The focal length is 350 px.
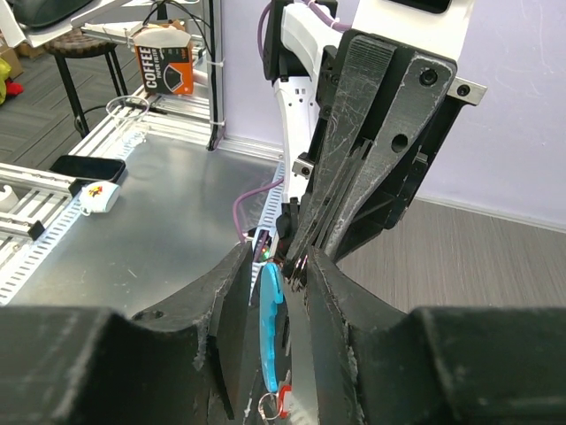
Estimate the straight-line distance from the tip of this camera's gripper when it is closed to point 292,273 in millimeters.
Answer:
16

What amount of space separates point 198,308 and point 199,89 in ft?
3.40

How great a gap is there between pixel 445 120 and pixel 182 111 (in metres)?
0.86

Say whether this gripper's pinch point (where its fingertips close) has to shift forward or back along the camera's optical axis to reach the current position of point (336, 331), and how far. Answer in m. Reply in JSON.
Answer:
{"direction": "back", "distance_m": 0.082}

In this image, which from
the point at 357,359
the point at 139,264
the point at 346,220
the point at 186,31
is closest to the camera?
the point at 357,359

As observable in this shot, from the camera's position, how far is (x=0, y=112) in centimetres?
211.5

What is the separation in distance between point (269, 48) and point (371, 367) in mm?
523

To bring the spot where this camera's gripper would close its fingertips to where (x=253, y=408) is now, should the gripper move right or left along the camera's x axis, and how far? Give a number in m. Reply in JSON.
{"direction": "left", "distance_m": 0.040}

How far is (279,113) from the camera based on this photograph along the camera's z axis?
2.600 feet

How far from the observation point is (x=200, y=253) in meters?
0.63

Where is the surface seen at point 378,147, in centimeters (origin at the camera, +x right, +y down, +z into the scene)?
(4.5, -3.1, 16.7)

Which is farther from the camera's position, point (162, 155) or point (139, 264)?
point (162, 155)

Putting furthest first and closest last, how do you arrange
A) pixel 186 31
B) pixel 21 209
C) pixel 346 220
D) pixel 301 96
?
1. pixel 186 31
2. pixel 21 209
3. pixel 301 96
4. pixel 346 220

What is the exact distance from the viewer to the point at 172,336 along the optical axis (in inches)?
1.75

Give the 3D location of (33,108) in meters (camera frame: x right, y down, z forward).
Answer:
(-1.596, -0.658, 2.177)

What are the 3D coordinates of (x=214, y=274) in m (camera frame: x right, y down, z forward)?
(-0.021, 0.019, 0.105)

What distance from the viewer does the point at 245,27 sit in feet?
2.19

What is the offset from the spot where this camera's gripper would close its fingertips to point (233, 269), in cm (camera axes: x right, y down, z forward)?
(-1.3, 0.0, -3.9)

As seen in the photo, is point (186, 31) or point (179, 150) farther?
point (186, 31)

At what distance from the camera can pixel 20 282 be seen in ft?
1.83

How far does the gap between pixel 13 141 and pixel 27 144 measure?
86 mm

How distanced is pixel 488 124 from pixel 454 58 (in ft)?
2.13

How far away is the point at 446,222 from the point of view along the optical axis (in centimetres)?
75.7

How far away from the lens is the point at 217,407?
0.259ft

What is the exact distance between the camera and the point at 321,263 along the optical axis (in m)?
0.12

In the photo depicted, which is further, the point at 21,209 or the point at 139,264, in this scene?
the point at 21,209

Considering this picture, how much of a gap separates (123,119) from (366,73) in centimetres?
85.1
